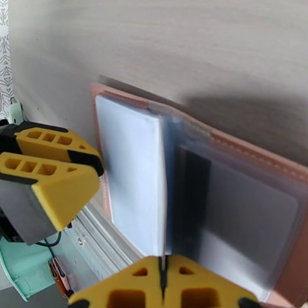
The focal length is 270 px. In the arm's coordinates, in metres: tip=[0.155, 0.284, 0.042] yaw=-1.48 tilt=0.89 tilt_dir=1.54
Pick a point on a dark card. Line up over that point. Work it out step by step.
Dark card: pixel (233, 212)
Spot straight below the gripper: (217, 240)
Error right in the image ~ 0.006 m
Error up in the image ~ 0.018 m
Image right, in the arm's axes = (cos(yaw), sin(yaw)) = (cos(-1.48), sin(-1.48)) = (0.091, -0.996)
Image up, in the arm's axes = (-sin(yaw), cos(yaw)) = (0.996, 0.091)
Move = error right * image right + error up * image up = 0.006 * (0.091, -0.996) + 0.018 * (0.996, 0.091) = (0.018, -0.004) m
Target = tip + move = (0.155, 0.284) + (0.018, -0.004) = (0.173, 0.280) m
Length of the move = sqrt(0.018**2 + (-0.004)**2) = 0.018 m
Lined up before moving (within 0.02 m)? 0.018 < 0.02, so yes
